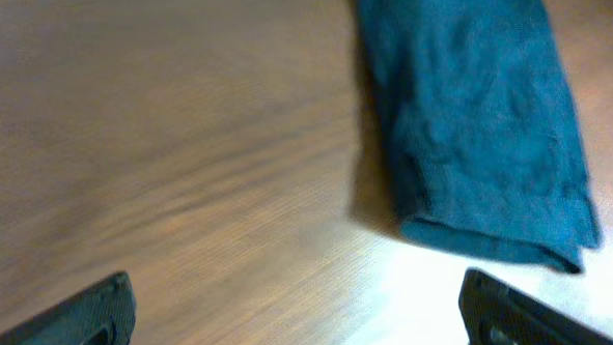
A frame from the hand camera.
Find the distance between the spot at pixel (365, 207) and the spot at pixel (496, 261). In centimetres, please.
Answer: about 12.6 centimetres
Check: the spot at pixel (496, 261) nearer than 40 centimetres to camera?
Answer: yep
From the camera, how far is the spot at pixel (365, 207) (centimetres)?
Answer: about 24.7 centimetres
